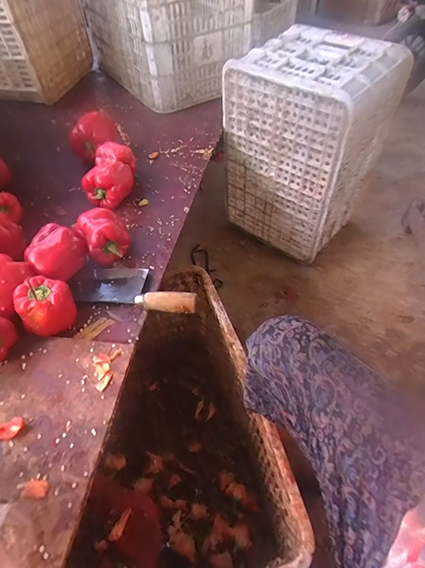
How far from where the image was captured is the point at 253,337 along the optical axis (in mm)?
469

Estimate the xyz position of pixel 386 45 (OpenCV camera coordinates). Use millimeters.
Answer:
(382, -522, 756)

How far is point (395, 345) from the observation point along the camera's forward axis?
0.888 m

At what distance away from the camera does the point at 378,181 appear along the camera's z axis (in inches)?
51.30

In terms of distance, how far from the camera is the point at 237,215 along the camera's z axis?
114.4 cm

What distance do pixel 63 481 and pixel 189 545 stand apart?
13.99 inches

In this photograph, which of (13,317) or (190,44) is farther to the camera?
(190,44)

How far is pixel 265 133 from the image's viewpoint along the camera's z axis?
0.866m

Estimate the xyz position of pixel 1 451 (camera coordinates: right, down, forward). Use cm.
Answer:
(-25.7, 20.4, 42.1)

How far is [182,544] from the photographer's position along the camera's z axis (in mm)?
620

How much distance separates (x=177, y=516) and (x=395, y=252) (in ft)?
3.101

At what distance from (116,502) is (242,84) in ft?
2.860

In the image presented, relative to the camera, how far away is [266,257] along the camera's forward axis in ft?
3.578

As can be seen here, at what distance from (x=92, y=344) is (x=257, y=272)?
0.641 metres

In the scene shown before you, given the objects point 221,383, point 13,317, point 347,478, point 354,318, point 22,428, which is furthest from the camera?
point 354,318

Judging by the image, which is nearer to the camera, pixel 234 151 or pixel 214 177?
pixel 234 151

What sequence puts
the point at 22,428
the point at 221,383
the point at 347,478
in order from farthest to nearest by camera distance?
the point at 221,383, the point at 22,428, the point at 347,478

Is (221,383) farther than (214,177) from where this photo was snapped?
No

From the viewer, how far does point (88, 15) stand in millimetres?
1089

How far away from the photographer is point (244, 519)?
2.147 feet

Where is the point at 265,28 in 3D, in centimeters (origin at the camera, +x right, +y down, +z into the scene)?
(28.7, -136.5, 185.1)

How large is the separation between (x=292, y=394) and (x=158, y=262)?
34.1 centimetres

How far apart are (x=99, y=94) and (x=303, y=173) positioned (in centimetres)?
69.2
